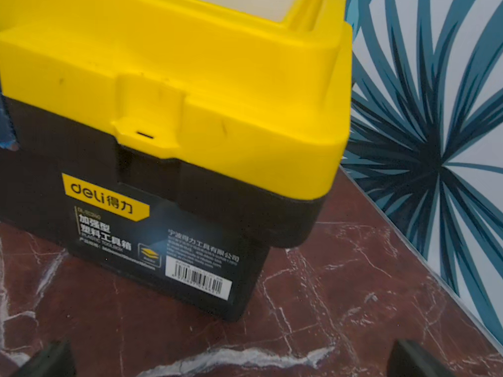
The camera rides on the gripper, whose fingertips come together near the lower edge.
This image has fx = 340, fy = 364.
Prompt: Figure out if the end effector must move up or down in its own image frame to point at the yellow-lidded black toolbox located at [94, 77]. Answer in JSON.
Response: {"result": "up"}

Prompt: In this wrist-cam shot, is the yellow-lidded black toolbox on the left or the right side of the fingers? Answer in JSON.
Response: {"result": "left"}

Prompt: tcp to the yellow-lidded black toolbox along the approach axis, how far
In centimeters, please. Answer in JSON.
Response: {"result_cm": 6.9}

